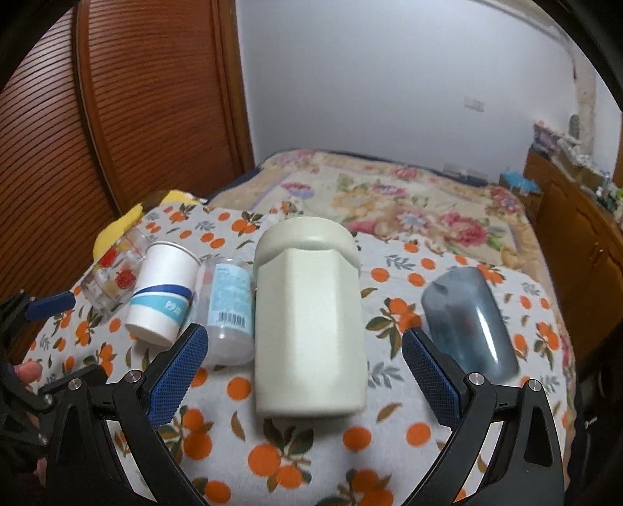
**Question:** Reading the image from left to right, which do you come to first, the blue-grey tumbler at [469, 319] or the cream cup at [310, 327]?
**Answer:** the cream cup

**Question:** Should the camera swing right or left to bring the blue-grey tumbler at [469, 319] toward the centre of the view?
**Answer:** right

